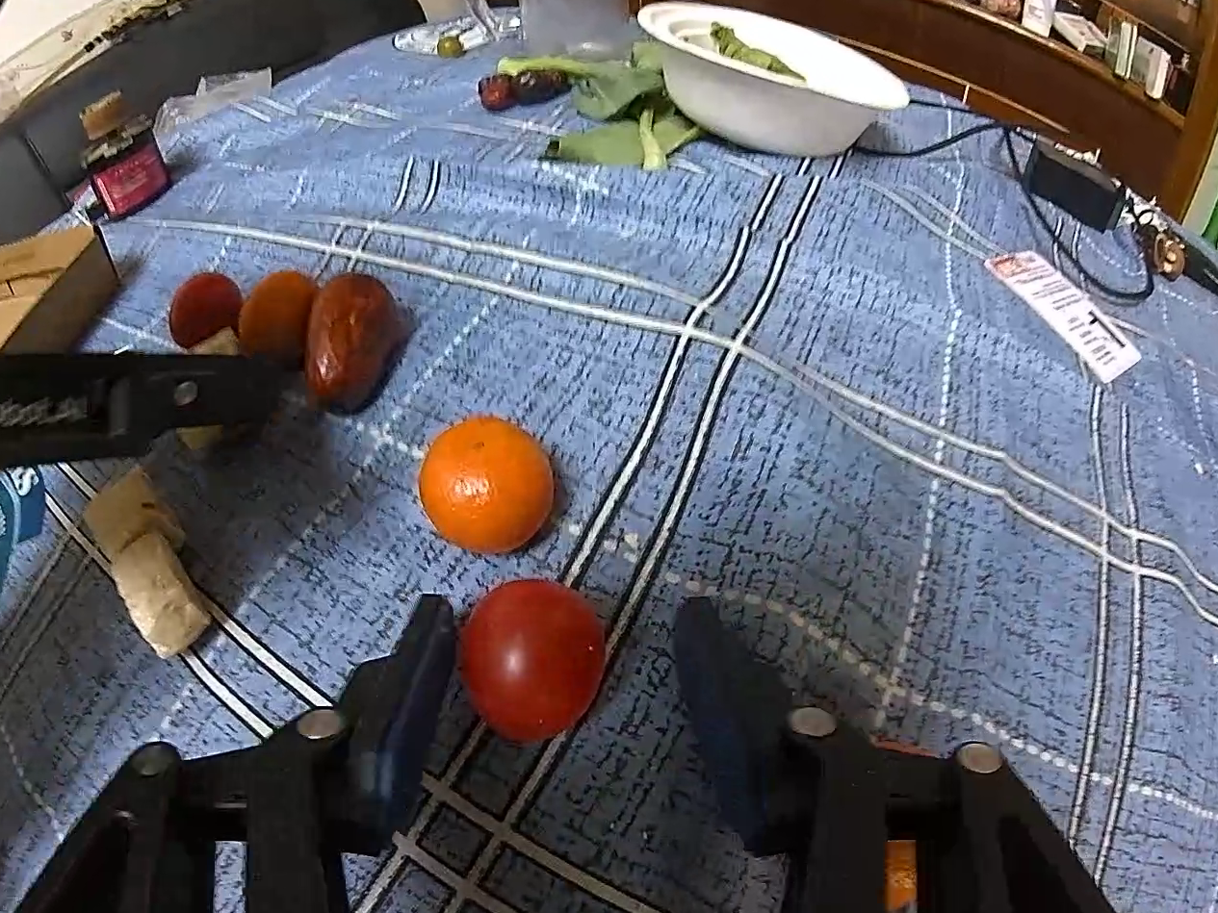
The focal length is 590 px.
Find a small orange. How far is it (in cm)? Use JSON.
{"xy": [484, 478], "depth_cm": 12.9}
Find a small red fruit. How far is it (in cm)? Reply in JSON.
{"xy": [206, 300], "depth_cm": 18.8}
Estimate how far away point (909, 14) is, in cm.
50.5
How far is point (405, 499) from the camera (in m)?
0.155
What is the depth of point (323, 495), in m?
0.157
